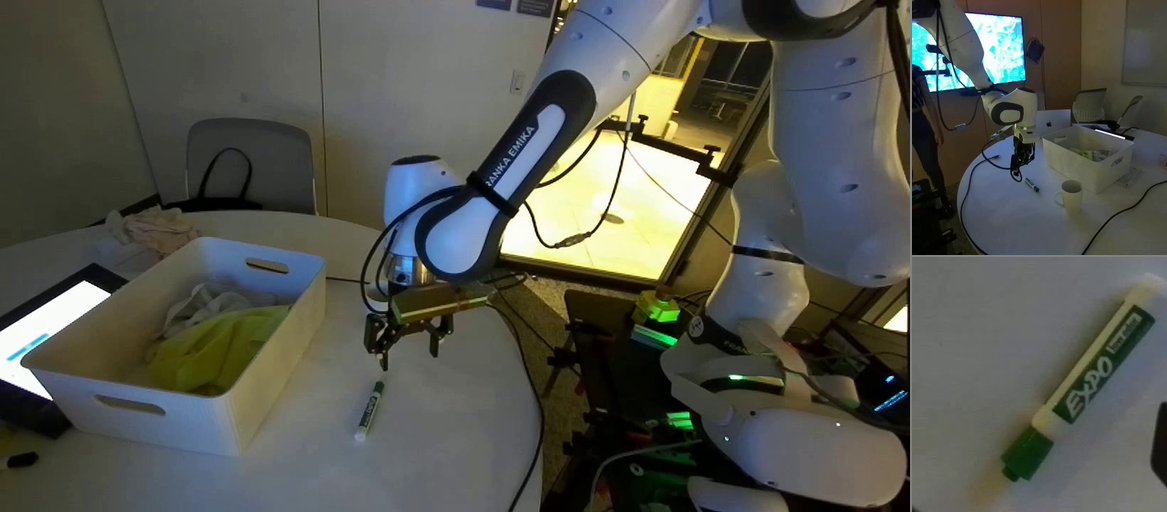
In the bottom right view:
What's the depth of the pen at pixel (1089, 377) in this frame? Measure in inches. Answer: Close to 11.4 inches.
What's the distance to the spot at (1035, 496) from the camera position? Measure in inches. Answer: Roughly 12.2 inches.
Does the spot at (1147, 325) fall at a range of less than 20 inches from the camera? Answer: yes
Looking at this photo, what's the depth of the spot at (1051, 375)? Measure in inches. Answer: Approximately 11.7 inches.
